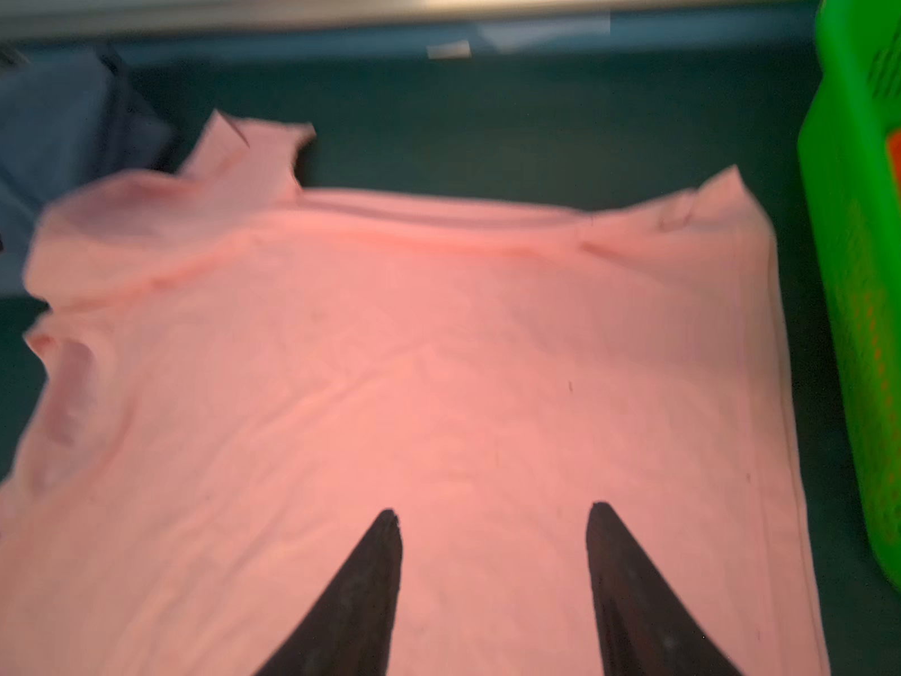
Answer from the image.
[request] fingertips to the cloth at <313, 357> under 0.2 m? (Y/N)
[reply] N
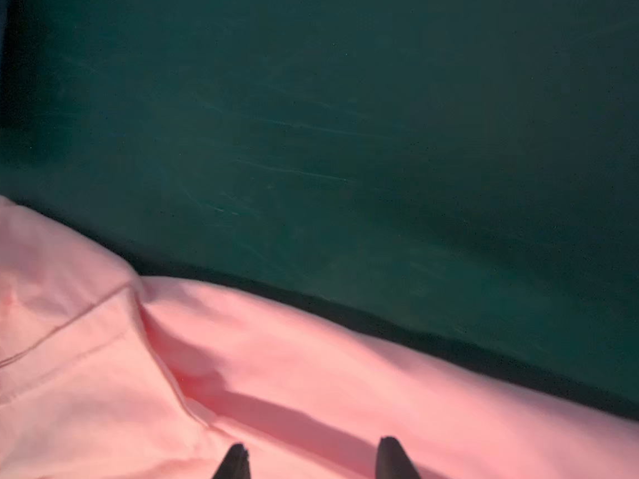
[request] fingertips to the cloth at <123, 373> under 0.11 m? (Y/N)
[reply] N
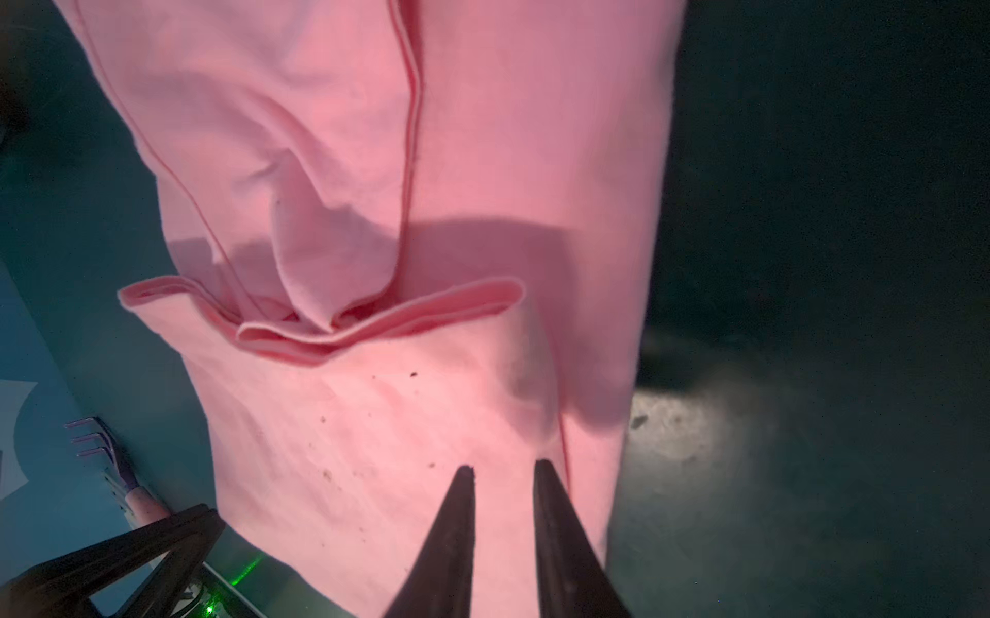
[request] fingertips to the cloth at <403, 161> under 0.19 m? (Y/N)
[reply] Y
